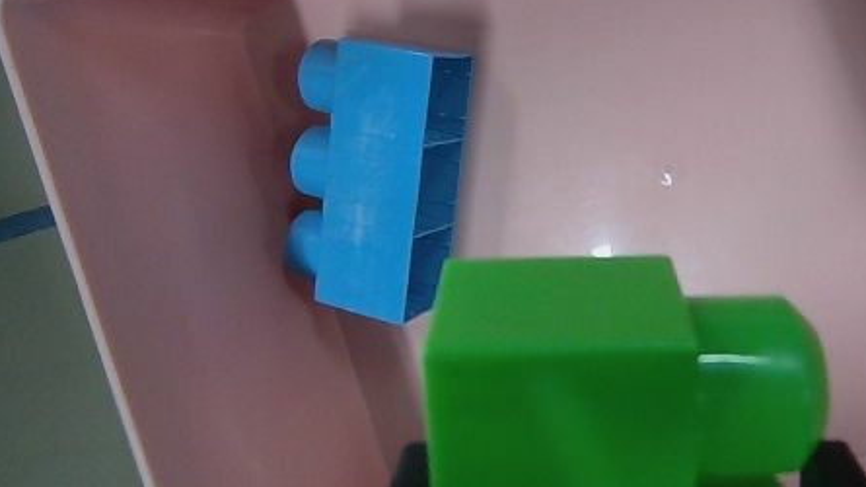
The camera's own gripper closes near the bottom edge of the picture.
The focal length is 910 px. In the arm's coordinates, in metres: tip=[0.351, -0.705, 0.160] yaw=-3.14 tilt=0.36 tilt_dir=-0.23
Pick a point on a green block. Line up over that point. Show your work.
Green block: at (573, 435)
Going straight down, the gripper lands at: (623, 485)
Gap right in the picture ≈ 0.002 m
Gap up in the picture ≈ 0.020 m
Picture right, in the arm's axes = (cos(yaw), sin(yaw)) = (cos(-3.14), sin(-3.14)) = (-1.000, -0.002)
Picture up, in the arm's axes = (-sin(yaw), cos(yaw)) = (0.002, -1.000)
Move = gap right × picture right + gap up × picture up = 0.002 × (-1.000, -0.002) + 0.020 × (0.002, -1.000) = (-0.002, -0.020) m
Goal = tip + move = (0.351, -0.705) + (-0.002, -0.020) = (0.349, -0.725) m
Distance to move = √((-0.002)² + (-0.020)²) = 0.02010 m
Already lined up (within 0.02 m)? 0.02010 ≥ 0.02, so no
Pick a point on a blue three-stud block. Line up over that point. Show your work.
Blue three-stud block: at (382, 180)
Going straight down, the gripper lands at: (623, 485)
Gap right in the picture ≈ -0.119 m
Gap up in the picture ≈ 0.048 m
Picture right, in the arm's axes = (cos(yaw), sin(yaw)) = (cos(-3.14), sin(-3.14)) = (-1.000, -0.002)
Picture up, in the arm's axes = (-sin(yaw), cos(yaw)) = (0.002, -1.000)
Move = gap right × picture right + gap up × picture up = -0.119 × (-1.000, -0.002) + 0.048 × (0.002, -1.000) = (0.119, -0.048) m
Goal = tip + move = (0.351, -0.705) + (0.119, -0.048) = (0.470, -0.753) m
Distance to move = √(0.119² + (-0.048)²) = 0.128 m
Already lined up (within 0.02 m)? 0.128 ≥ 0.02, so no
